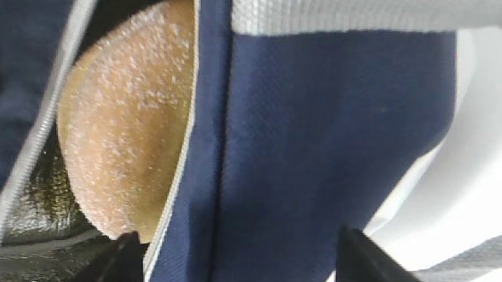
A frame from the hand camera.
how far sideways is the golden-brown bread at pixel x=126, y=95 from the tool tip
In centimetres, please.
About 3.7 cm to the left.

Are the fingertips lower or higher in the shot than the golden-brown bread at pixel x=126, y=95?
The fingertips are lower in the shot.

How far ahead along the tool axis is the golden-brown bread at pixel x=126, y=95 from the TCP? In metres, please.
Looks like 0.048 m.

